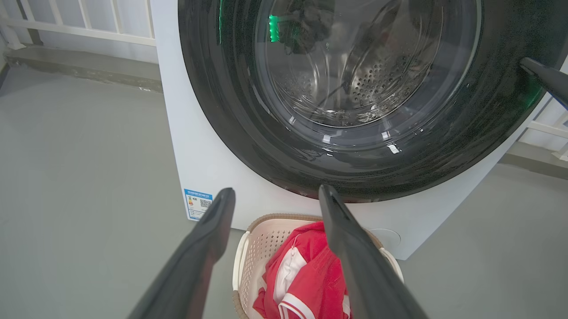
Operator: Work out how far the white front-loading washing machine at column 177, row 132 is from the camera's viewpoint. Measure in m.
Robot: Roughly 0.384 m.
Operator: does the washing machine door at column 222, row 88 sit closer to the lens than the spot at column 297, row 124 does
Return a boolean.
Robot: True
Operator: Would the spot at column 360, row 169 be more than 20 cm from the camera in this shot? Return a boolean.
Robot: True
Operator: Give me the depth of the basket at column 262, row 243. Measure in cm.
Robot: Roughly 47.3 cm.
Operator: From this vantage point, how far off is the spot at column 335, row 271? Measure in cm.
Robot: Roughly 36.8 cm.
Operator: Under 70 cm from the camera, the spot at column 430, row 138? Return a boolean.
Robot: True
